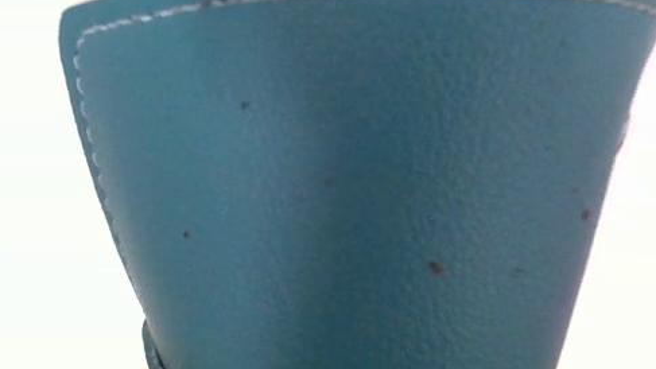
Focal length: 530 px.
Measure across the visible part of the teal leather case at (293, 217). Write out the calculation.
True size ~ 5.7 cm
Edge pixels: (90, 171), (580, 283)
Apparent size = sqrt((580 - 90)**2 + (283 - 171)**2) = 503 px
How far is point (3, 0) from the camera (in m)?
0.118
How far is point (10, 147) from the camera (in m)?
0.126
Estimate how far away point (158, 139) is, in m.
0.051
